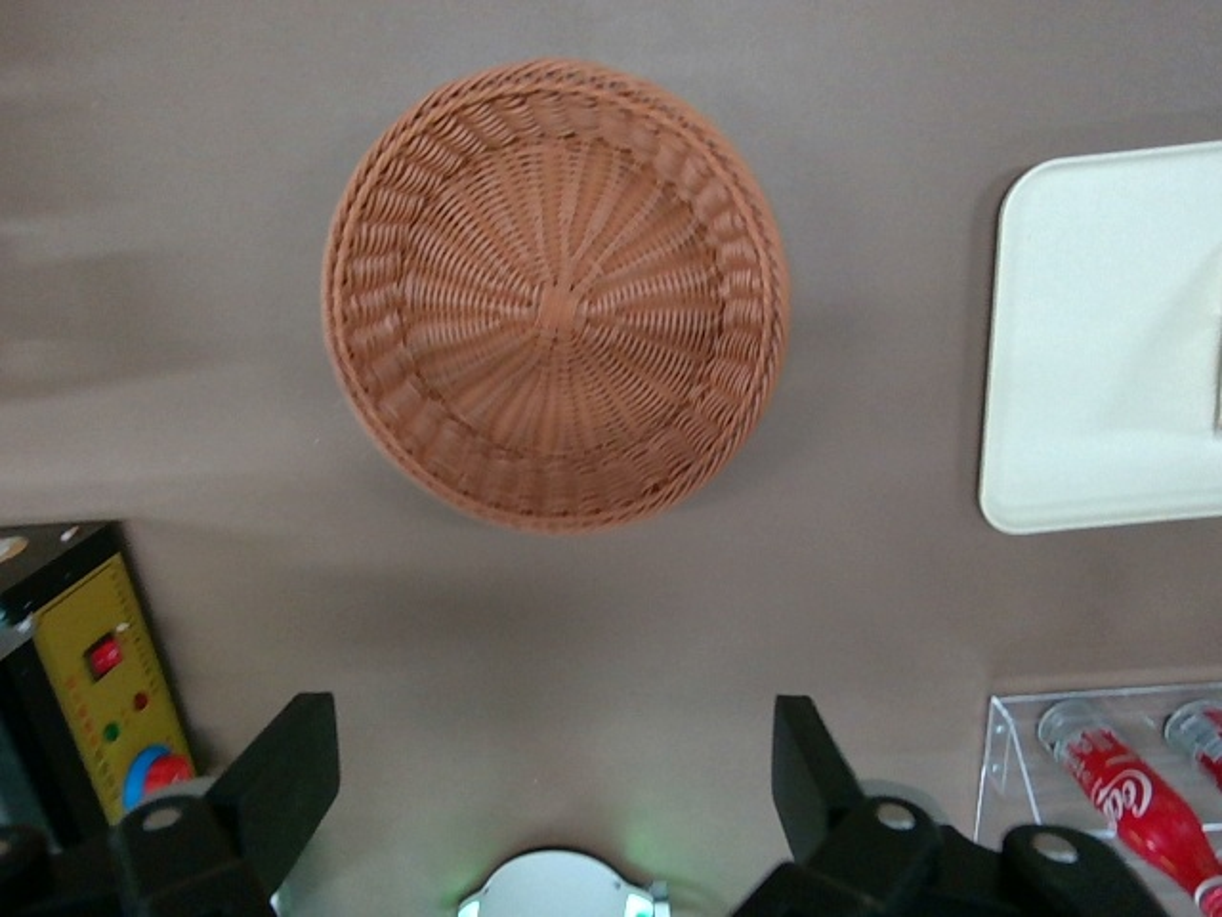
1. Measure the width of the round reddish-brown woven wicker basket from the image.
around 11.2 inches
2. Please report the distance between the lens and the round reddish-brown woven wicker basket.
around 19.6 inches
3. What's the z-distance of the yellow label from the camera?
around 22.1 inches
